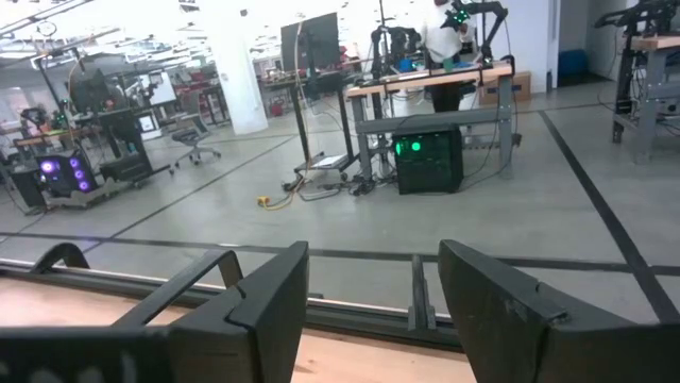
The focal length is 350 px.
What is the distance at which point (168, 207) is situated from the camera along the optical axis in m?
3.250

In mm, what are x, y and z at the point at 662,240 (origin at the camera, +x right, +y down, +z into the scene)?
(1433, 211, 1520)

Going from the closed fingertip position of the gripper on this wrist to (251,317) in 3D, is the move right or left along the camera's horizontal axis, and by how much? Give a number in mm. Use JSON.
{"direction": "left", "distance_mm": 27}

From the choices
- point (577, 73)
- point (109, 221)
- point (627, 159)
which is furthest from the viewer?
point (577, 73)

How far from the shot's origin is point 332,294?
5.302ft

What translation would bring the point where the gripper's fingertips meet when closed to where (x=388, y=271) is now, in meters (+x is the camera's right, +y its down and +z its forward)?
(0.224, 0.368, 1.598)

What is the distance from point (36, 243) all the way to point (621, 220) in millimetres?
4240

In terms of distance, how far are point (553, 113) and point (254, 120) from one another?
13.283 ft

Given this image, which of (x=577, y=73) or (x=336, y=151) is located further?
(x=577, y=73)

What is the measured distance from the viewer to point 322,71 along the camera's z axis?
2838mm

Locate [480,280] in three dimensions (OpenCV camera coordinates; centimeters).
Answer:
(3.3, 2.0, 8.0)

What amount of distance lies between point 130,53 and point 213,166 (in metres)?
2.092

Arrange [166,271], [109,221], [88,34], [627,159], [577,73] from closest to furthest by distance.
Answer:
[166,271] < [627,159] < [109,221] < [88,34] < [577,73]

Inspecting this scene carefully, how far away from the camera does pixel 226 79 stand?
516.0 cm

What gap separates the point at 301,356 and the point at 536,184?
2367 mm

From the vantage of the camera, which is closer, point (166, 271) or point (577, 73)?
point (166, 271)

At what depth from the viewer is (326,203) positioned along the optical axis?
2.643 metres

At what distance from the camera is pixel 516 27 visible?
463.2 centimetres

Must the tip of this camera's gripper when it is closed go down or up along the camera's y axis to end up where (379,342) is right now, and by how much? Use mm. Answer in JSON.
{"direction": "down", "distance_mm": 114}

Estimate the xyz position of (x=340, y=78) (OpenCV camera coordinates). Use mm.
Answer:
(-4, -958, 2860)

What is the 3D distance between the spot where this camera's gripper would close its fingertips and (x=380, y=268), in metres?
1.676

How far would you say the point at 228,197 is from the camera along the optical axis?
3.218 metres

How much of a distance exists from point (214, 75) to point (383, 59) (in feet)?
11.813

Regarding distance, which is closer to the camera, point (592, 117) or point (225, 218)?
point (225, 218)

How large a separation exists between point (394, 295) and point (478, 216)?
0.800 meters

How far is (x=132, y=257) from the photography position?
2429 mm

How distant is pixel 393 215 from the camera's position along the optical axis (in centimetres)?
225.2
